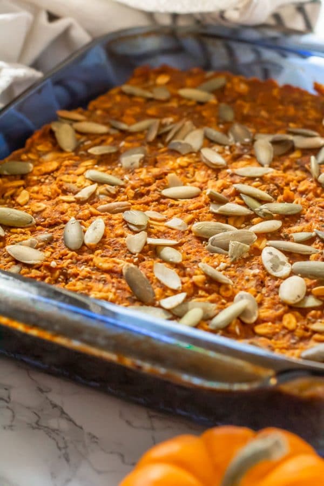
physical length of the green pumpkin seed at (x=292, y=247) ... 1.3 cm
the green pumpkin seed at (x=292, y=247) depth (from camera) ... 22.4 cm
